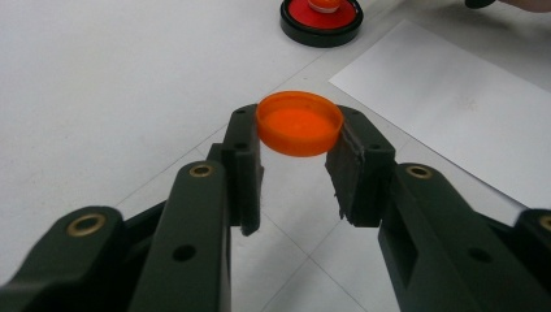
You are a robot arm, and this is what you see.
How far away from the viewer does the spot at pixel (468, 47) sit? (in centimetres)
23.1 cm.
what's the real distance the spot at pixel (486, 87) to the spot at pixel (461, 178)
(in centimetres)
8.7 cm.
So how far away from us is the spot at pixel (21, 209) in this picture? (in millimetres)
149 mm.
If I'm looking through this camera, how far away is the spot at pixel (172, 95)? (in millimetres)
196 mm.
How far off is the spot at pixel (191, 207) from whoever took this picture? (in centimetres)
6.5 cm.
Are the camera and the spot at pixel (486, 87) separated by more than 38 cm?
No.
